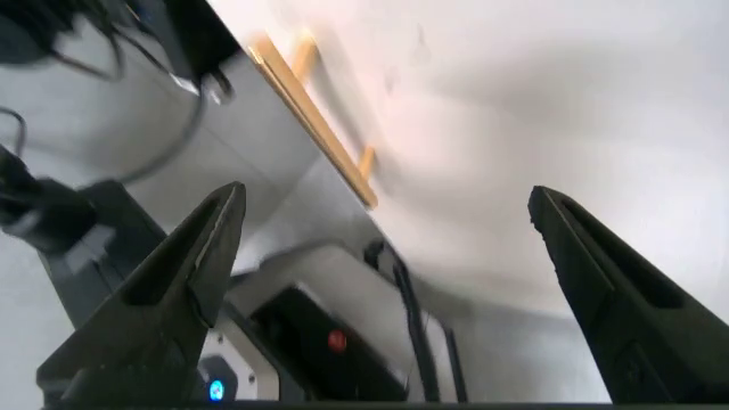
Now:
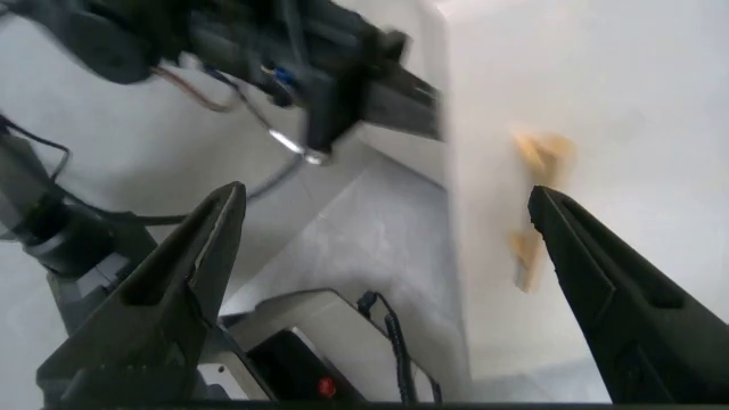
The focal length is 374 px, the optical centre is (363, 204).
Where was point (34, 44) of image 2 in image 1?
out of view
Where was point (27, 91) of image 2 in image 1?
out of view
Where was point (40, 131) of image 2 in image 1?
out of view
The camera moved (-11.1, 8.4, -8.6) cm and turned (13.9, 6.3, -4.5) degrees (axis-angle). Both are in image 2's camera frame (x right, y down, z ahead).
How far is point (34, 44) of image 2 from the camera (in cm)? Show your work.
In image 1: out of view, so can't triangulate
Depth ≈ 52.8 cm
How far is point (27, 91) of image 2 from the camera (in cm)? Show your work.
In image 1: out of view, so can't triangulate
Depth ≈ 54.7 cm
